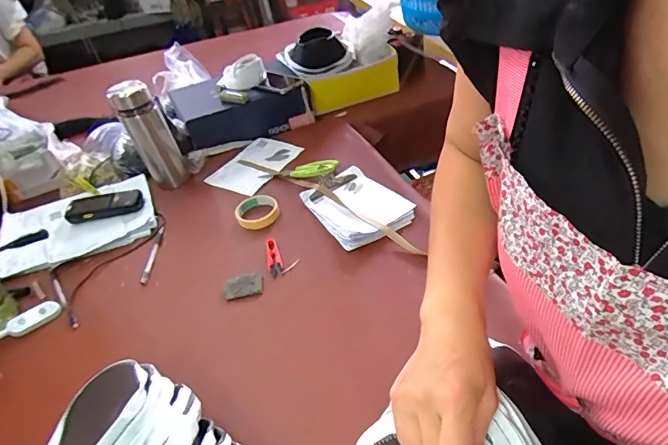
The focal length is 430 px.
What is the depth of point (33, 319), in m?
0.738
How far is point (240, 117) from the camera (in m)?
1.070
